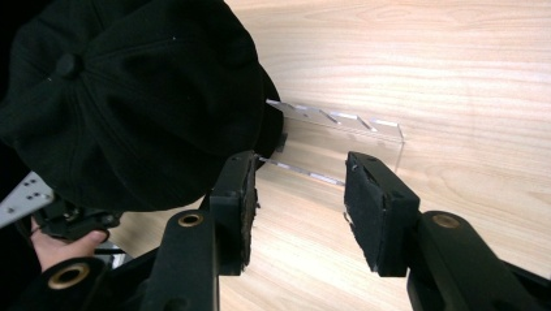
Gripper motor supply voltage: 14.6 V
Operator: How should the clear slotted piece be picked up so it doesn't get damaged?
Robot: Grip it gently and evenly by its sides, since clear plastic can scratch or crack if squeezed too hard.
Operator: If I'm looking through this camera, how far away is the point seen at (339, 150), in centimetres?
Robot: 33.7
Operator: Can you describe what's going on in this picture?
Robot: Two black gripper jaws reach over a pale wood-grain surface toward a clear plastic piece with slots along its edge. A black cap covers much of the left side, and part of a hand and some dark equipment show at the lower left.
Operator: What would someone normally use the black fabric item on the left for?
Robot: It is a cap, normally worn on the head for shade or style.
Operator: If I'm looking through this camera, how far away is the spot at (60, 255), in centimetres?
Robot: 34.0
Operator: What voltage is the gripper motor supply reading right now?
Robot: 14.6 V
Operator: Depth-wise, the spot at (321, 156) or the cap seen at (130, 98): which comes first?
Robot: cap seen at (130, 98)
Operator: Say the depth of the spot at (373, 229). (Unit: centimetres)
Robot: 8.0
